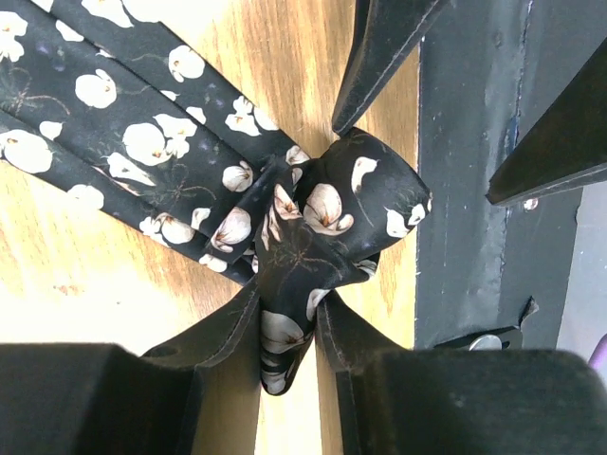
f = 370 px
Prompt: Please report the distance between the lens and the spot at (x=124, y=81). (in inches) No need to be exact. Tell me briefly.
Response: The z-distance from the camera to the spot at (x=124, y=81) is 5 in.

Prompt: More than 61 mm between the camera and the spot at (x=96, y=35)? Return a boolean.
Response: true

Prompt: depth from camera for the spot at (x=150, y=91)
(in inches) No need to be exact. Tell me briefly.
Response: The spot at (x=150, y=91) has a depth from the camera of 5 in.

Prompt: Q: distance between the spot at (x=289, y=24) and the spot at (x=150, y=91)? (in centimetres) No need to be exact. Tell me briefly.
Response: As the crow flies, the spot at (x=289, y=24) to the spot at (x=150, y=91) is 6 cm.

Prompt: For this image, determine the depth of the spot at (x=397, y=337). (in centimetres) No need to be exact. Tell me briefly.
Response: The spot at (x=397, y=337) appears at a camera distance of 22 cm.

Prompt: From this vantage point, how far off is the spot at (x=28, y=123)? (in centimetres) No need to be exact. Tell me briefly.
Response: The distance from the camera to the spot at (x=28, y=123) is 12 cm.

